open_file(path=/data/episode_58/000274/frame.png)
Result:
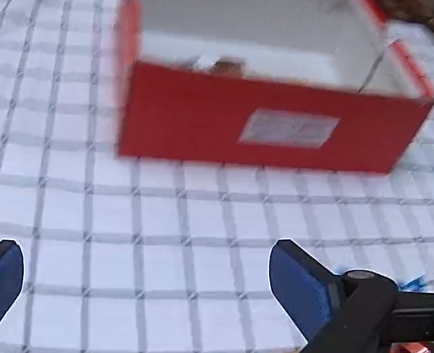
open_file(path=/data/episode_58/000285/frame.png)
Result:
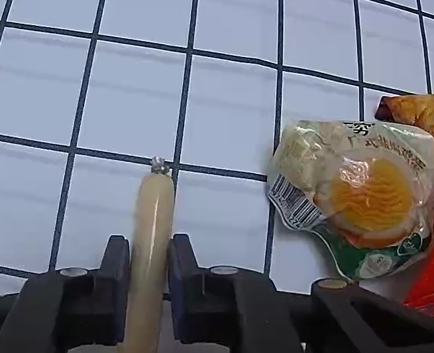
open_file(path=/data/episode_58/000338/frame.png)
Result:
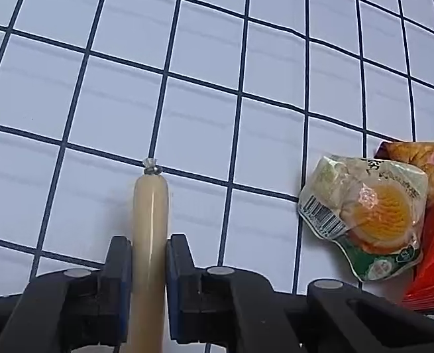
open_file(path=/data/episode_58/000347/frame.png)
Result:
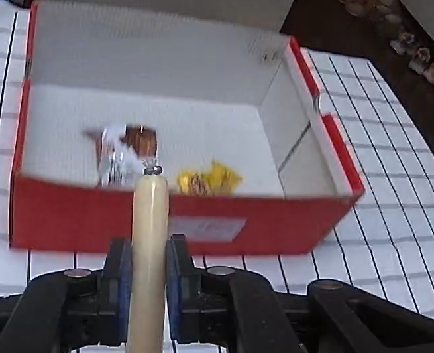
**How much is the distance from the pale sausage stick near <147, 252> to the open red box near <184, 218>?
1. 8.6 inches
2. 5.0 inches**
1.

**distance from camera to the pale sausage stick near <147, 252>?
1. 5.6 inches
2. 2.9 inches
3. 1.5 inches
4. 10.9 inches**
1.

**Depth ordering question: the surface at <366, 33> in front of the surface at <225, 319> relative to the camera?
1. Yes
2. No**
2.

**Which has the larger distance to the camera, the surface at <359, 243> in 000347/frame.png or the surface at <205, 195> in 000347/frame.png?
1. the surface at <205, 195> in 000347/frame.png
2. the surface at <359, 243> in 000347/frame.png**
2.

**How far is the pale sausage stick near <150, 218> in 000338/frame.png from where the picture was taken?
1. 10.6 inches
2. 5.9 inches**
2.

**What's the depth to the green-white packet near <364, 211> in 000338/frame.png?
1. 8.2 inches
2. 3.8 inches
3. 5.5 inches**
1.

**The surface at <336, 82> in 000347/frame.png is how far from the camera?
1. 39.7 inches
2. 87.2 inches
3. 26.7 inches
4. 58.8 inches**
3.

